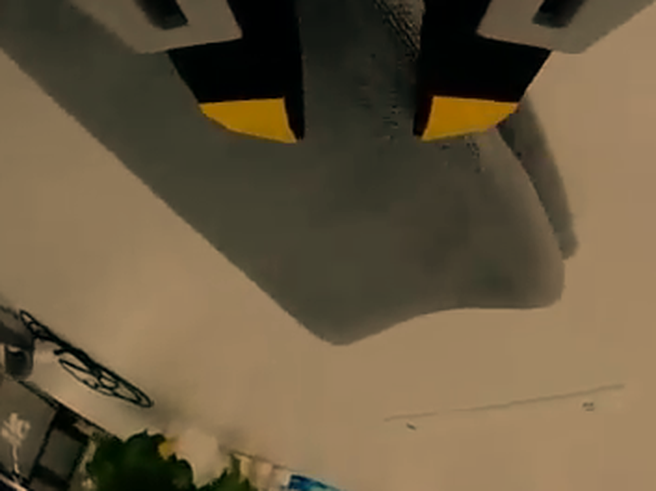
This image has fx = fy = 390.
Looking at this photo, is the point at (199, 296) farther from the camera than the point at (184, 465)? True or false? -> False
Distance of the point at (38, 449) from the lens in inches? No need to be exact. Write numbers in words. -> One hundred fifty-two inches
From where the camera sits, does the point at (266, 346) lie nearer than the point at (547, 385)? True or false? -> False
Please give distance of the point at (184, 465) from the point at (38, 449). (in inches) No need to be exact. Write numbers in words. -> Two hundred eighteen inches
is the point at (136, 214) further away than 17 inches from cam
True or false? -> False
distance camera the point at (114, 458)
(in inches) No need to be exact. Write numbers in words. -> Twenty-two inches
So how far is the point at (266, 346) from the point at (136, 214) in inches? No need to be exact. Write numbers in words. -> Seven inches
